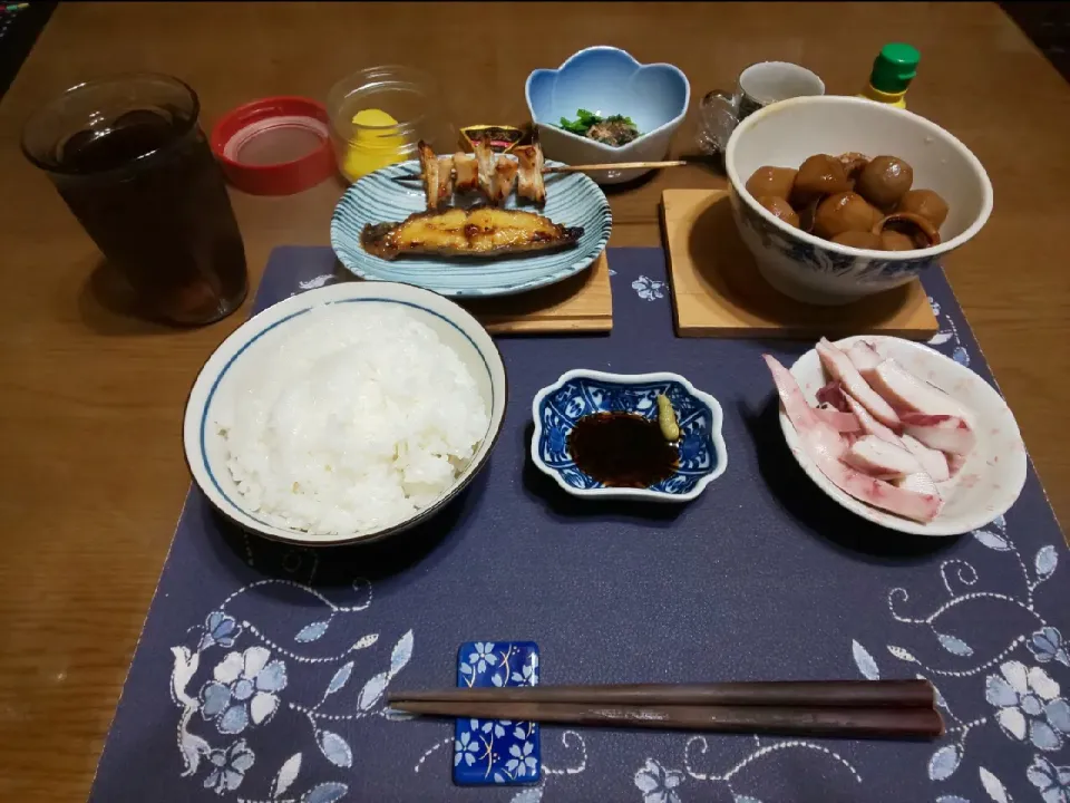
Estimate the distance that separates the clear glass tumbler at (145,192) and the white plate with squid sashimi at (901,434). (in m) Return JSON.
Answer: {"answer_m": 0.356}
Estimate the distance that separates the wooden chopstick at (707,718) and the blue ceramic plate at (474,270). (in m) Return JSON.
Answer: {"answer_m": 0.263}
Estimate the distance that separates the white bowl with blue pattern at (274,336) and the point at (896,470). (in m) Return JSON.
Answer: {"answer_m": 0.278}
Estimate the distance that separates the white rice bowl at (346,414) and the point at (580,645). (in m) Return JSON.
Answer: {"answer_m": 0.136}
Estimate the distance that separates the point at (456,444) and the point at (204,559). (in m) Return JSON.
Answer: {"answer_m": 0.119}
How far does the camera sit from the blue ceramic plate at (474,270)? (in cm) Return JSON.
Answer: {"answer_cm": 45.1}
